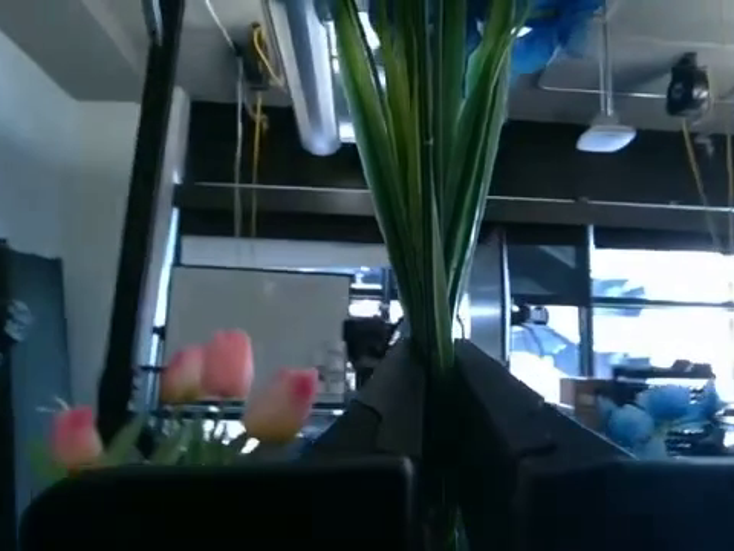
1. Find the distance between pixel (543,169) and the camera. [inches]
143.9
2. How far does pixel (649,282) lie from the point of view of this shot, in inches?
137.9
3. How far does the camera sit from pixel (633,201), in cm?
357.3
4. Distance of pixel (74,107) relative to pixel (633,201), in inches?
160.3
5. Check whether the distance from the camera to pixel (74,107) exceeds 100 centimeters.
yes
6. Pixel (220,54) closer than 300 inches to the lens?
yes
